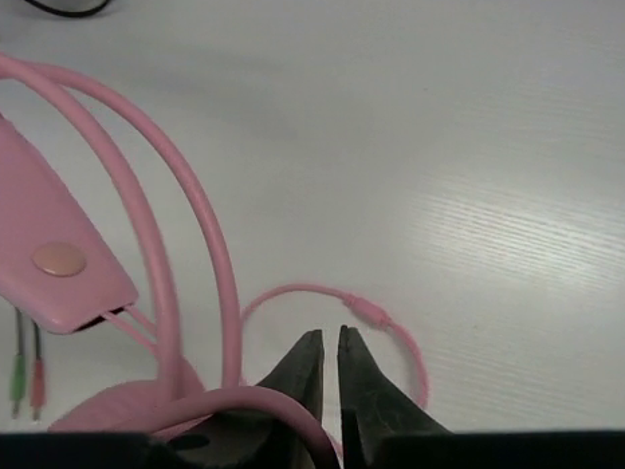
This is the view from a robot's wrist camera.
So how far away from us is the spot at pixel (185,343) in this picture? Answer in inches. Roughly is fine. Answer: ~15in.
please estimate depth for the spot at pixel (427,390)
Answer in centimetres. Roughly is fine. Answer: ~35cm.
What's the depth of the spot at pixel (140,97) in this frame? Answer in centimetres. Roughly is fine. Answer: ~44cm.
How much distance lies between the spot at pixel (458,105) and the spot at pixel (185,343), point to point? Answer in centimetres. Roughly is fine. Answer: ~27cm.
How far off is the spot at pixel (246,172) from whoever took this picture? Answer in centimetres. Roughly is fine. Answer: ~41cm.
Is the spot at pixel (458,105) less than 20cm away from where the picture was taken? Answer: No.
